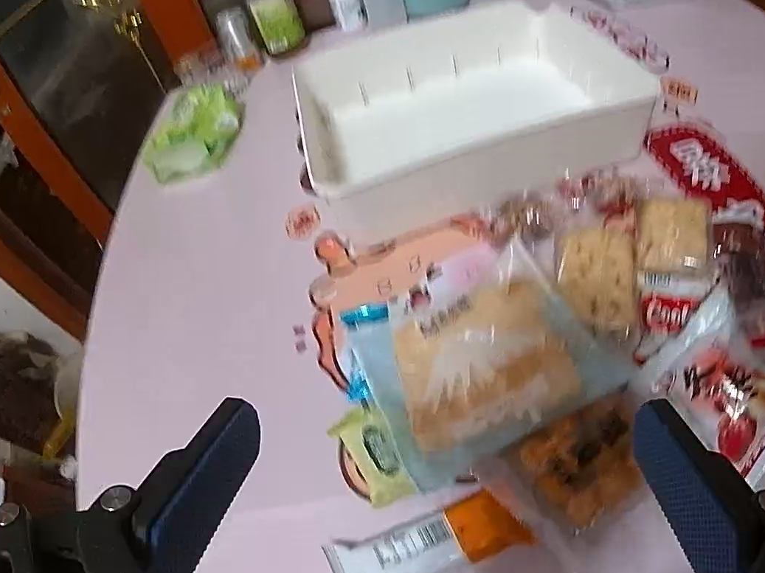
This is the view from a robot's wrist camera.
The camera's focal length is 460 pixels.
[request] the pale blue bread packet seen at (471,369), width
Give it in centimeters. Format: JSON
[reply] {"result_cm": 13.6}
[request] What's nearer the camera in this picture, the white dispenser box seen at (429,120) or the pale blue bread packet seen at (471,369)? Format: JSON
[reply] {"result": "pale blue bread packet"}
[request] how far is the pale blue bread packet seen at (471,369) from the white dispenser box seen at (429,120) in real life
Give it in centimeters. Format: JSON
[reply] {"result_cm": 31.6}
